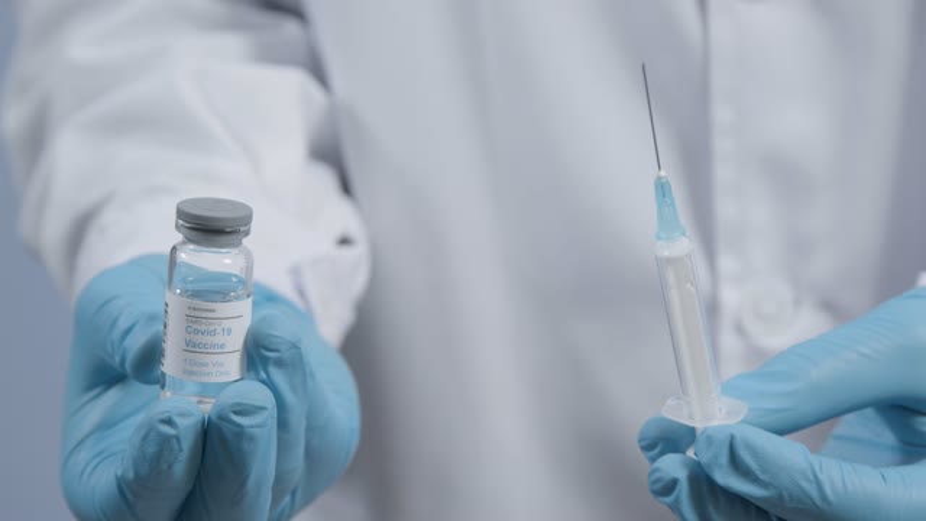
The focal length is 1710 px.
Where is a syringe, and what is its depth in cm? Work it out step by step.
Position in the image: (686, 313)
Opposite edges: (643, 67), (706, 426)
Size in pixels = √((706 − 643)² + (426 − 67)²) = 364 px
True size ≈ 10.3 cm
Depth = focal length × true size ÷ size in pixels = 1710 × 10.3 ÷ 364 = 48.4 cm
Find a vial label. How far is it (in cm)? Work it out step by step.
Position in the image: (204, 339)
Opposite edges: (164, 333), (243, 343)
Size in pixels = √((243 − 164)² + (343 − 333)²) = 80 px
True size ≈ 2.2 cm
Depth = focal length × true size ÷ size in pixels = 1710 × 2.2 ÷ 80 = 47.0 cm
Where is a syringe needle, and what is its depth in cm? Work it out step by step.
Position in the image: (651, 120)
Opposite edges: (643, 64), (660, 174)
Size in pixels = √((660 − 643)² + (174 − 64)²) = 111 px
True size ≈ 3.1 cm
Depth = focal length × true size ÷ size in pixels = 1710 × 3.1 ÷ 111 = 47.8 cm
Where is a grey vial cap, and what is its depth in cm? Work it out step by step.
Position in the image: (213, 220)
Opposite edges: (177, 217), (249, 225)
Size in pixels = √((249 − 177)² + (225 − 217)²) = 72 px
True size ≈ 1.9 cm
Depth = focal length × true size ÷ size in pixels = 1710 × 1.9 ÷ 72 = 45.1 cm
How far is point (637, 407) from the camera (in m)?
0.615
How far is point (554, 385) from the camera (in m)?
0.624
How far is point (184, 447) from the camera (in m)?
0.454
